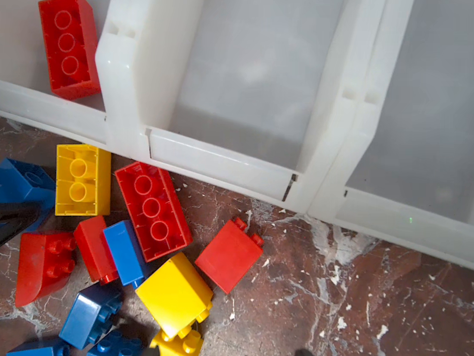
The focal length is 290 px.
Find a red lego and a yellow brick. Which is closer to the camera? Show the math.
Red lego: at (68, 22), depth ≈ 21.4 cm
Yellow brick: at (174, 293), depth ≈ 19.0 cm
Comparison: 19.0 < 21.4
Closer: yellow brick
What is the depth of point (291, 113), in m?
0.213
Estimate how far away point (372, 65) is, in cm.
13.4
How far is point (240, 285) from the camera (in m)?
0.217
